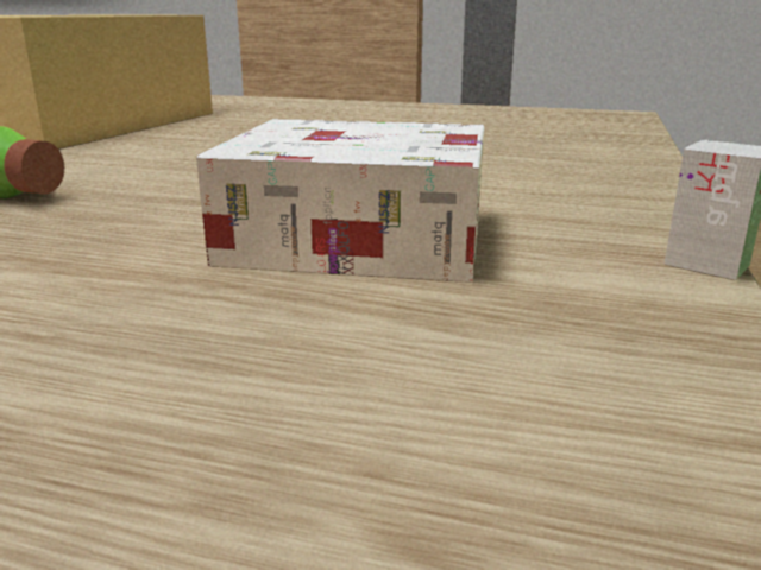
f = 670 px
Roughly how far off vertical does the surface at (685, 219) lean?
approximately 0 degrees

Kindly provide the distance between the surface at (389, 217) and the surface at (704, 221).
approximately 13.1 centimeters

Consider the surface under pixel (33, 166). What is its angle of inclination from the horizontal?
approximately 90 degrees

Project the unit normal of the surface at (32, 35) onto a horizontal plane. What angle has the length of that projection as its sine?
approximately 90 degrees

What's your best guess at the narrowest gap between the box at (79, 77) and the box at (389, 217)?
approximately 25.5 centimeters

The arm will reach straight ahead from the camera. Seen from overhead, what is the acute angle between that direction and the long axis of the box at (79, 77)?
approximately 21 degrees

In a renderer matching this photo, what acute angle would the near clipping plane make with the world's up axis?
approximately 22 degrees

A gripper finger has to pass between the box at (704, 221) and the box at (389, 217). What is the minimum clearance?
approximately 8.2 centimeters

